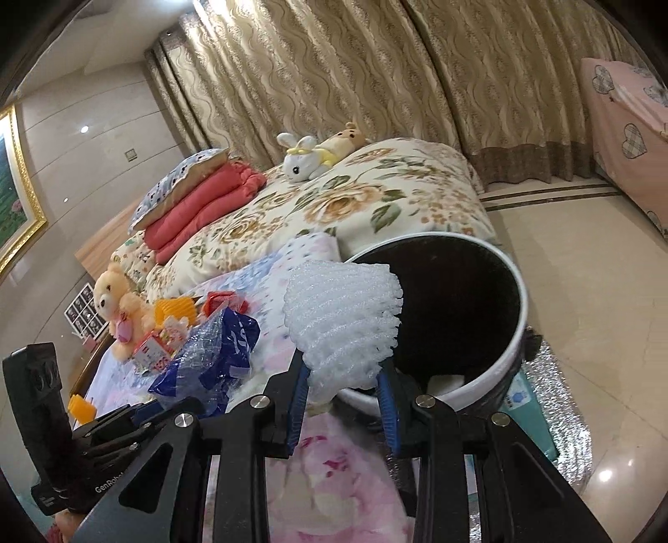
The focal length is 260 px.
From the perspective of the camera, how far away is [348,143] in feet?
2.813

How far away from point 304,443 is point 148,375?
37.7 cm

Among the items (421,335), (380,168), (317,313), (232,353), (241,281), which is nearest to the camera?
(317,313)

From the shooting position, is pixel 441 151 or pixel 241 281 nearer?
pixel 241 281

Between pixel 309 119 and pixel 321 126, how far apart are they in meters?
0.106

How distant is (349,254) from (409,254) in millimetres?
212

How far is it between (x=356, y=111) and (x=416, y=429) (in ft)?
5.098

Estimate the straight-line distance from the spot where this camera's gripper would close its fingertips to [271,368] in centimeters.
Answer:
16.4

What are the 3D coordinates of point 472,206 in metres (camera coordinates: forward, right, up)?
(0.471, 0.279, 0.168)

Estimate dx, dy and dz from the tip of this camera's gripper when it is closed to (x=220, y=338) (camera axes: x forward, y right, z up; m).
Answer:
(0.047, -0.091, -0.003)

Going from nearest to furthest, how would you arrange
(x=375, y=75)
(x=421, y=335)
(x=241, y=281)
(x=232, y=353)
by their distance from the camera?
(x=232, y=353)
(x=421, y=335)
(x=241, y=281)
(x=375, y=75)

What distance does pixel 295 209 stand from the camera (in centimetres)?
61.3

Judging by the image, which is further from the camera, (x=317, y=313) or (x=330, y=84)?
(x=330, y=84)

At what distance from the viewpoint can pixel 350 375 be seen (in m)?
0.097

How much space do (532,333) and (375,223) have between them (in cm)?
32.8

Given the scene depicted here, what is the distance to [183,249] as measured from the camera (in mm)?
853

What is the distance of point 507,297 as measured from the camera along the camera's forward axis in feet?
0.660

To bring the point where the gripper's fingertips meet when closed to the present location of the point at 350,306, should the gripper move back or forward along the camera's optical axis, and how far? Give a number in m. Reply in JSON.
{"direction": "back", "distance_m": 0.019}

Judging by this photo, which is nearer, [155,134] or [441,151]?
[441,151]

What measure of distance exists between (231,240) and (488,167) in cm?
144.7

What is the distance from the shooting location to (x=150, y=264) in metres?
1.082

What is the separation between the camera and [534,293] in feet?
2.269

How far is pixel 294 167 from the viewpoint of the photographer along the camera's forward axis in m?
0.797

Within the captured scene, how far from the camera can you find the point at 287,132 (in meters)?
1.400

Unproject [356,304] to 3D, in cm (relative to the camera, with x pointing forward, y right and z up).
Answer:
(11.0, 0.7, -0.7)

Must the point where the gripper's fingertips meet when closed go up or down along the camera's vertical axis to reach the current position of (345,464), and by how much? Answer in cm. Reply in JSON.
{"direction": "down", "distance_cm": 10.0}

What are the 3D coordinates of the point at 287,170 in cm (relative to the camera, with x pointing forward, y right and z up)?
(82.1, -18.4, 40.8)
